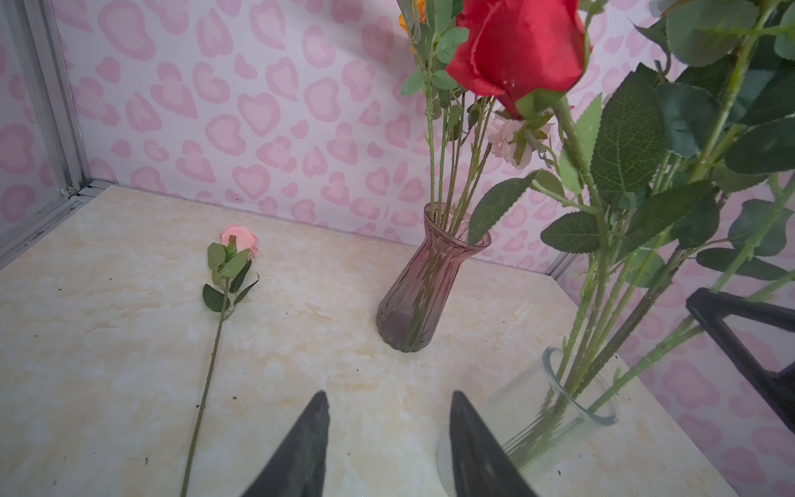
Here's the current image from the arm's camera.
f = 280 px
Query: If the robot exchanged the positions of the pink rose located at (x=244, y=237) and the purple vase, would the pink rose located at (x=244, y=237) appear on the left or right of the purple vase?
(1) right (2) left
Result: (1)
Query: From the camera's view, which way, right or left, would the gripper need to slide to meet the purple vase?
(1) right (2) left
Result: (1)
Query: Suppose the robot wants the pink rose located at (x=244, y=237) to leave its view as fast as possible. Should it rotate the camera right or left?
(1) right (2) left
Result: (1)
